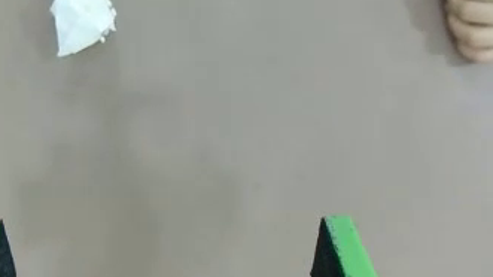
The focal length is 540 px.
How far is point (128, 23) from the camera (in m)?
0.408
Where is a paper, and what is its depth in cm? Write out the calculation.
Location: (84, 11)
Endpoints: (53, 16), (112, 6)
Size in the image = sqrt((112 - 53)^2 + (16 - 6)^2) = 60 px
Real size ≈ 4.3 cm
Depth = focal length * real size / size in the image = 540 * 4.3 / 60 = 38.7 cm
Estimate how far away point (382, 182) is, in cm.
41.9
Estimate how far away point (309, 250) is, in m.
0.404
